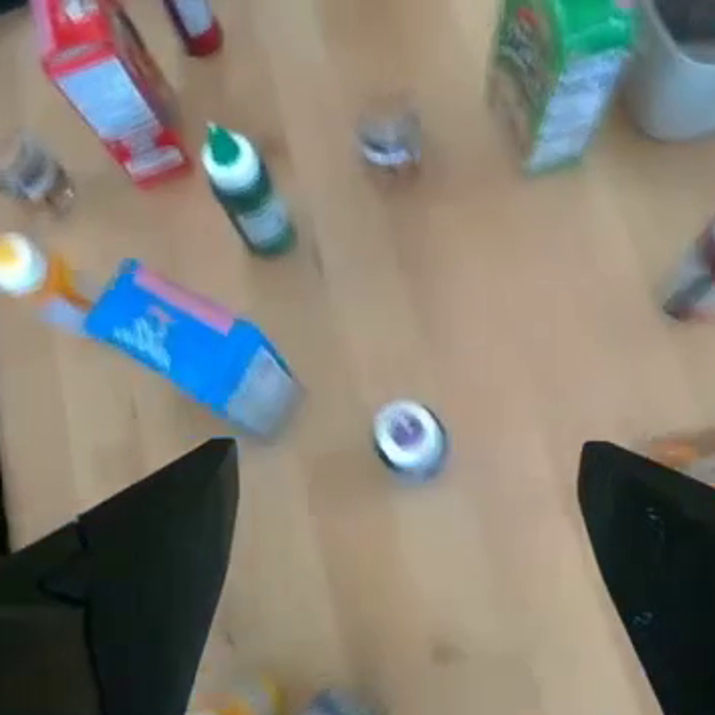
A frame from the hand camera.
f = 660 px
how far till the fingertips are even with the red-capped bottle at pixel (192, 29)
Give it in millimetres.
around 417 millimetres
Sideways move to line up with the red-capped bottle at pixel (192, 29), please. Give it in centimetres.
left: 13 centimetres
